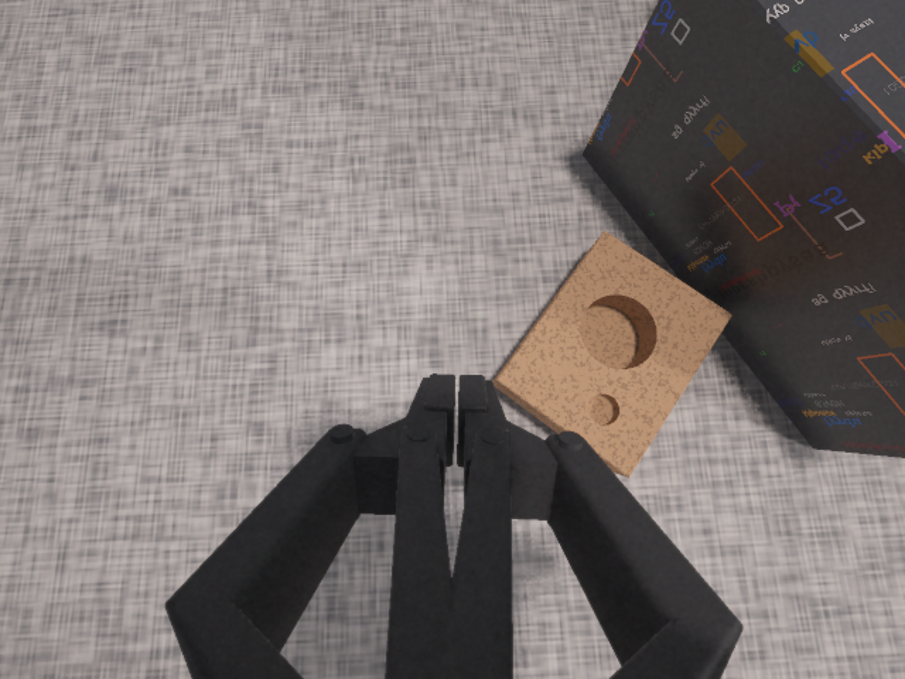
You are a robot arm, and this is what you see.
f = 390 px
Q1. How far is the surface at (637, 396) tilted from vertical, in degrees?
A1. 90°.

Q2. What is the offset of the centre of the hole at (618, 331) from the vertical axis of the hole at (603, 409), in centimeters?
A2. 3 cm.

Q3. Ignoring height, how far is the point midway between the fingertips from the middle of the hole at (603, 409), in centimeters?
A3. 5 cm.

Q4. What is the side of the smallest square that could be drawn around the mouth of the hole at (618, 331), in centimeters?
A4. 3 cm.

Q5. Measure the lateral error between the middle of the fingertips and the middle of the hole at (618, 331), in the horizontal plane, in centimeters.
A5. 6 cm.

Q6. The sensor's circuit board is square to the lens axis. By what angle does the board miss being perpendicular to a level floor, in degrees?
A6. 79°.

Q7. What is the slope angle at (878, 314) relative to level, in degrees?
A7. 90°.

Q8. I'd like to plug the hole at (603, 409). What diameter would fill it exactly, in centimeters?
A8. 1 cm.

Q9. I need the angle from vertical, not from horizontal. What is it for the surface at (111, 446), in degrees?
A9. 90°.

